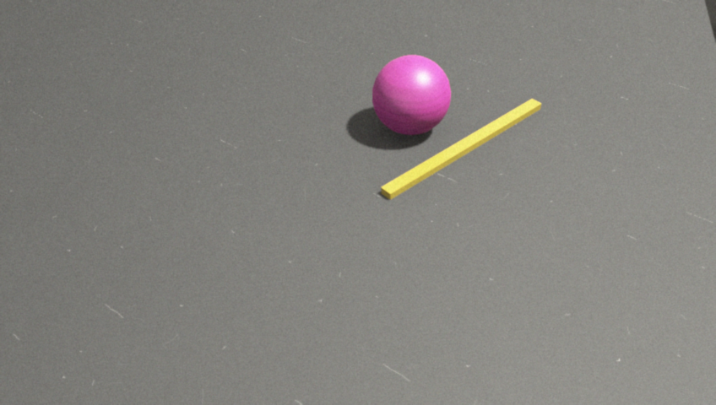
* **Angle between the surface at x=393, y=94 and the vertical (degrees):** 28
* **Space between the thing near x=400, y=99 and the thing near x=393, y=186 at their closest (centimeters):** 1.9
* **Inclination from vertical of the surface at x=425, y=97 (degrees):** 28
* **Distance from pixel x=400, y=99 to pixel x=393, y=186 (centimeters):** 6.2
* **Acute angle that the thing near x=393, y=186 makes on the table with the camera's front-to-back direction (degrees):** 49
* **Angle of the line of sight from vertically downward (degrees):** 49
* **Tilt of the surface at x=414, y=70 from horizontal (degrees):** 20
